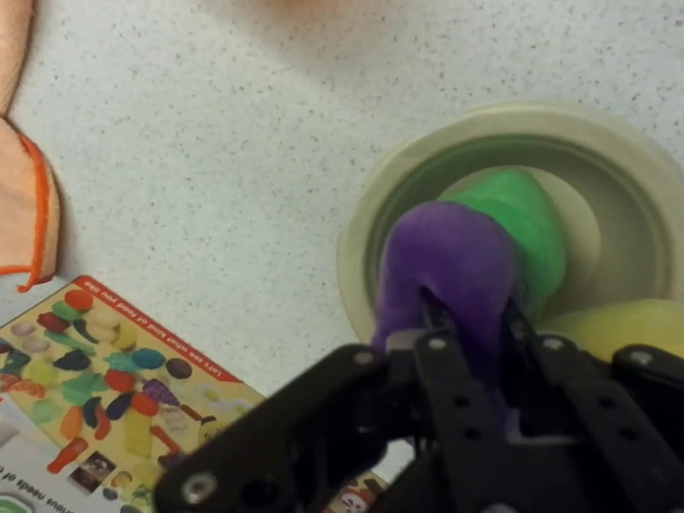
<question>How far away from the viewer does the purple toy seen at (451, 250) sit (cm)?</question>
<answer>About 15.0 cm</answer>
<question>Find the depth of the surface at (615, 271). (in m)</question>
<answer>About 0.226 m</answer>
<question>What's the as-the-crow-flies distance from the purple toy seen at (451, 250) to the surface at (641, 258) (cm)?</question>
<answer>About 11.4 cm</answer>
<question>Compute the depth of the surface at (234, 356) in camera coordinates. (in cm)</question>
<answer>About 33.0 cm</answer>
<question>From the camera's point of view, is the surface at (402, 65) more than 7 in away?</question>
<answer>Yes</answer>
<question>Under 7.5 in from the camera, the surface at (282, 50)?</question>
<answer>No</answer>
